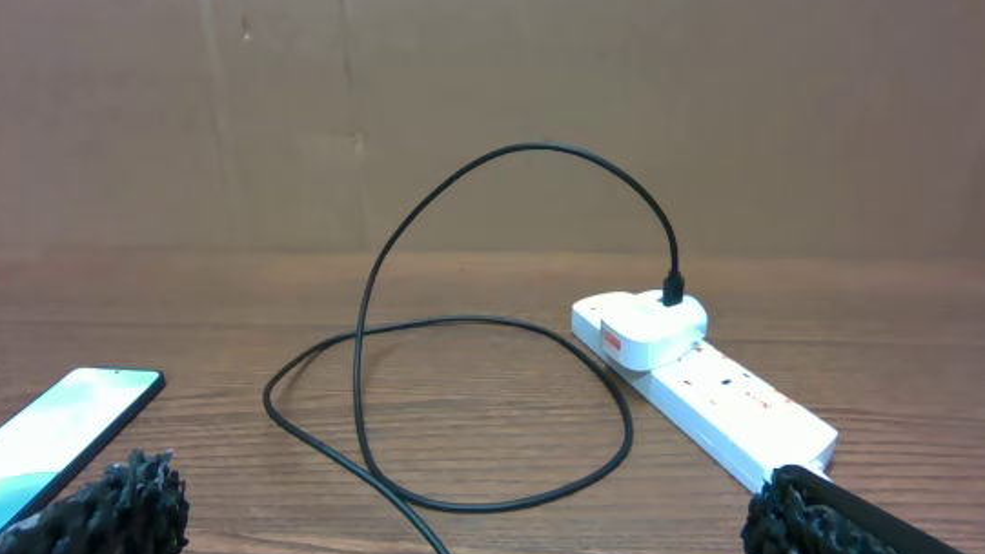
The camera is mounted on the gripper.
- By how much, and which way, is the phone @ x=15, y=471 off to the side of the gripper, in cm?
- My estimate is 27.3 cm left.
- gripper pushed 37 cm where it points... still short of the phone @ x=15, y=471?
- Nope
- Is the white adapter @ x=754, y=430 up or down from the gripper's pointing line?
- You'd move down.
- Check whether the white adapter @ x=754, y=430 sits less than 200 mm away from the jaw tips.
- Nope
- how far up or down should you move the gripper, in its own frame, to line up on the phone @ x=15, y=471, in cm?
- The gripper should go 17.4 cm down.
